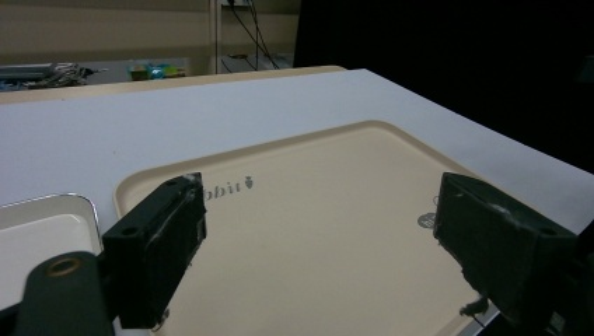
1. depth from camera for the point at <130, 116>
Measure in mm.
It's roughly 413mm from the lens.
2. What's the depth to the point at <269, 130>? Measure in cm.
Roughly 42.8cm.
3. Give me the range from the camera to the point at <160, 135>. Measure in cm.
I'd estimate 38.6cm.
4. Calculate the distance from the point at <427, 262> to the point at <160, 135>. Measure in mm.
That's roughly 338mm.
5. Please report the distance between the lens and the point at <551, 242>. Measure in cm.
Depth: 6.2cm.
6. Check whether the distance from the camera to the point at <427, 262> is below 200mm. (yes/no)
No.
